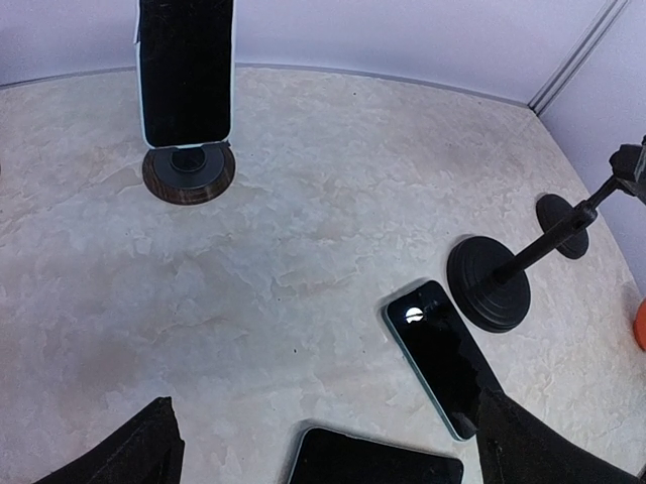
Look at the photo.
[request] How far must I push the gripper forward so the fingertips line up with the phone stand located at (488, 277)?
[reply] 239 mm.
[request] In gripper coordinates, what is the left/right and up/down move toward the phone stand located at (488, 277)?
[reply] Right by 176 mm / down by 103 mm.
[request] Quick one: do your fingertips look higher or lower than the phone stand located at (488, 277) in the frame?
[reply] Lower.
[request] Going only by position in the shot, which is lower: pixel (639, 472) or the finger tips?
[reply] Pixel (639, 472).
